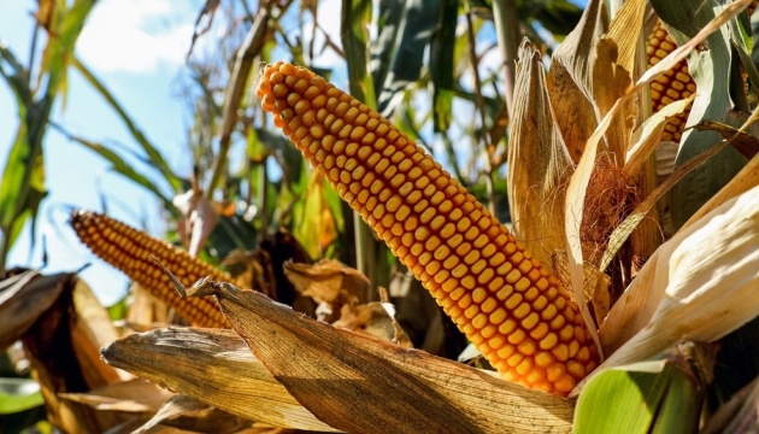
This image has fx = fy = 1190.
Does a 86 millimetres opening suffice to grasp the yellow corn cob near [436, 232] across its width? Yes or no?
yes
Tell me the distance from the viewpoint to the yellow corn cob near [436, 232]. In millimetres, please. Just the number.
495
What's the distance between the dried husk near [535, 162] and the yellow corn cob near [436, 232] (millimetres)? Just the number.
72
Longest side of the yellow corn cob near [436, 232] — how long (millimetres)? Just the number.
184
